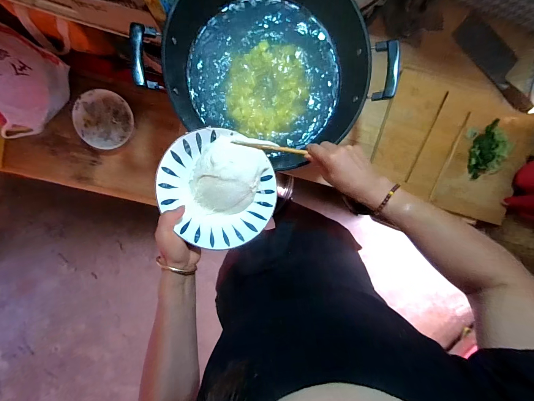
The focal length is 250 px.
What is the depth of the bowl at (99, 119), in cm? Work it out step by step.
Edge pixels: (72, 119), (134, 119)
Actual size ≈ 19.7 cm
Apparent size = 134 − 72 = 62 px
Depth = focal length × actual size / apparent size = 250 × 19.7 / 62 = 79.4 cm
